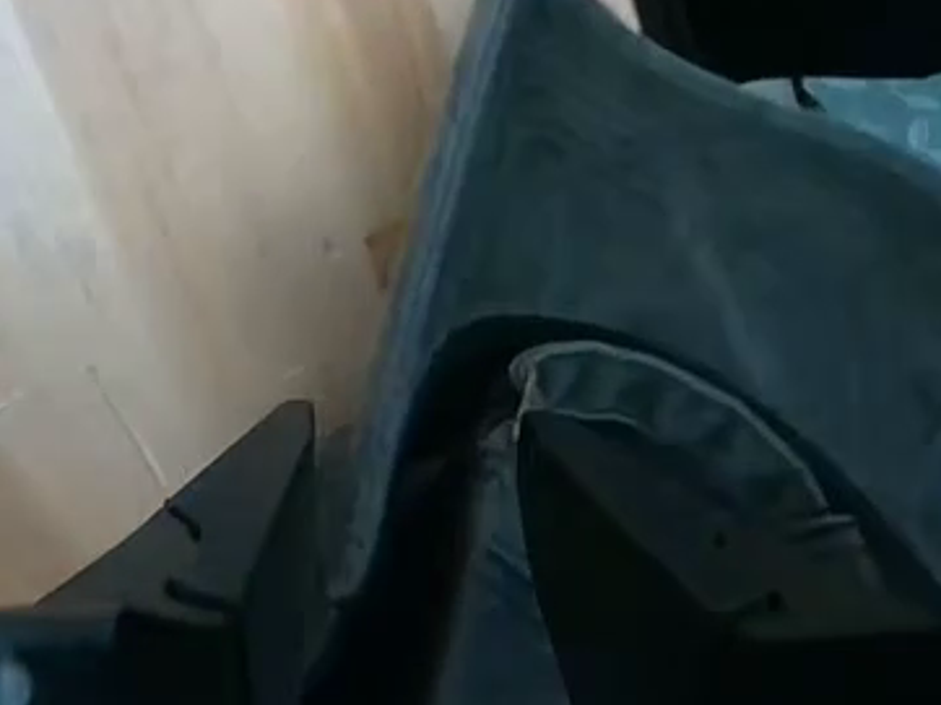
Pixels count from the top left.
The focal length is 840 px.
Prompt: Please state the horizontal and vertical adjustment that aligns the gripper's axis with the grey cloth located at [710, 266]. Answer in a sentence.
Response: Jog 6.6 cm right and 0.1 cm up.

Prompt: Is the gripper going to be short of the grey cloth located at [710, 266] even after moving 3.1 cm in the direction it points?
Response: Yes

